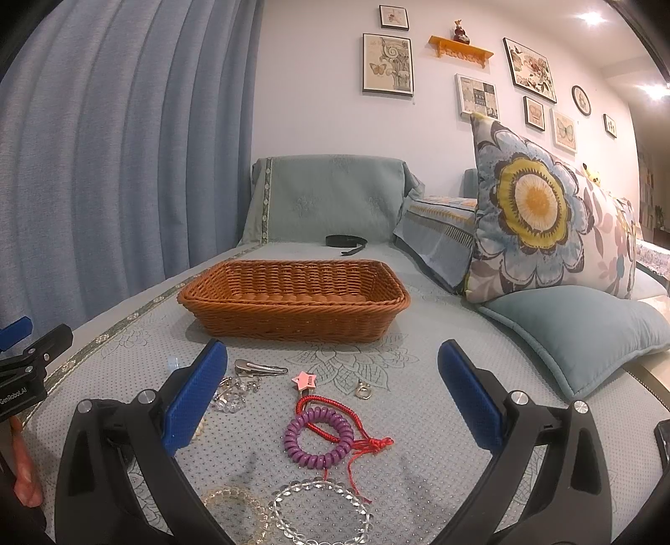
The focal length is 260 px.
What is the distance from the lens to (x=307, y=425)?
0.593 ft

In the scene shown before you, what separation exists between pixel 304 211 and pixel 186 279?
2.504 feet

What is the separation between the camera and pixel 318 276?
17.56 inches

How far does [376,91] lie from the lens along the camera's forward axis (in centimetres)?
121.4

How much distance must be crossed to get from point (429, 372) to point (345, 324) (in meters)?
0.11

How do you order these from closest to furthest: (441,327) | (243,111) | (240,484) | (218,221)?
(240,484) < (441,327) < (218,221) < (243,111)

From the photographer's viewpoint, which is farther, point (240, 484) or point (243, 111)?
point (243, 111)

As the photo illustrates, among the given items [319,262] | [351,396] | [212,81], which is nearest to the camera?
[351,396]

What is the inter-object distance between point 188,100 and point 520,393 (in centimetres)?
105.3

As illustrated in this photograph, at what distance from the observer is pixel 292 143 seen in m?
1.32

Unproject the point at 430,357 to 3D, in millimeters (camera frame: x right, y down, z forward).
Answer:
(117, 103, 285)

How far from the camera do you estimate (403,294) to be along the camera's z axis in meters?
0.30

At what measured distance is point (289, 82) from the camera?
4.004ft

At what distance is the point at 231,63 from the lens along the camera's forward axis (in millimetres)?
904

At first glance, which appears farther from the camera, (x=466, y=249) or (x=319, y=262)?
(x=466, y=249)

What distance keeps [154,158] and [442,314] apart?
85.1cm

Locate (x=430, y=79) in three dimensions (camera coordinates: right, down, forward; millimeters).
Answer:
(586, -1176, 1169)

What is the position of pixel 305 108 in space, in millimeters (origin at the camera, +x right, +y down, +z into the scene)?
(-168, -944, 1268)

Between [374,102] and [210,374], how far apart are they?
156.4cm

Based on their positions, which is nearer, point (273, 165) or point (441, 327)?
point (441, 327)

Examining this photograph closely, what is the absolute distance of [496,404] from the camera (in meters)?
0.06

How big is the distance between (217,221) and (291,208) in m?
0.37

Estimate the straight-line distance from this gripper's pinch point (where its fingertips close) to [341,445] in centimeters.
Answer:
9.2

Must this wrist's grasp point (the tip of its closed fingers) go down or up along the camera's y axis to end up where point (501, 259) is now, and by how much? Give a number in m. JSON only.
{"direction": "up", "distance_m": 0.059}

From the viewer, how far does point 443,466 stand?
0.451 feet

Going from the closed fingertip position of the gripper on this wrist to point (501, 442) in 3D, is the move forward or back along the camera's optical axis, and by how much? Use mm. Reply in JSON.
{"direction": "back", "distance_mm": 79}

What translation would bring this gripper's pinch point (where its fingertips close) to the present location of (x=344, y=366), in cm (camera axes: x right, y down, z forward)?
(0.9, 6.6, 13.8)
